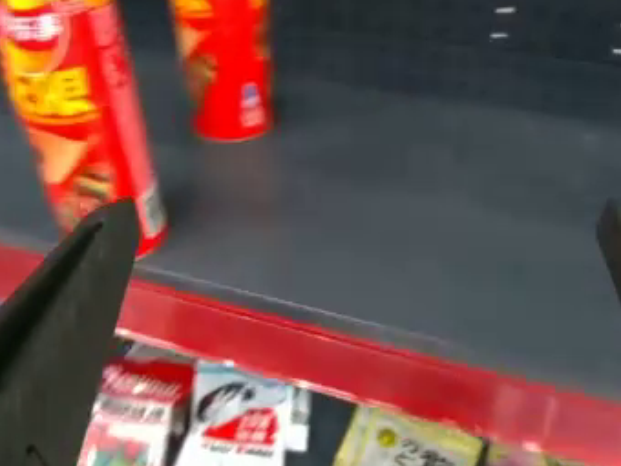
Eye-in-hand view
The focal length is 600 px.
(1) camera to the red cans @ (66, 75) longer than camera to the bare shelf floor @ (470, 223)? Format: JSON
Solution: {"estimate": false}
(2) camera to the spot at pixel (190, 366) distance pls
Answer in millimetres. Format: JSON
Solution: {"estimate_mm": 776}
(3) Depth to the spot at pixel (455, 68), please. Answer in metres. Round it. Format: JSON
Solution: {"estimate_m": 0.54}
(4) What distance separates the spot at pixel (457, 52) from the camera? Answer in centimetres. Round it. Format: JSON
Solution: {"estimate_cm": 53}
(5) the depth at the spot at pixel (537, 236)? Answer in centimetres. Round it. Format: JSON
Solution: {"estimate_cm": 41}
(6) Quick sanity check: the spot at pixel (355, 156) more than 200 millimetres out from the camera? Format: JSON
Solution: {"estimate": true}
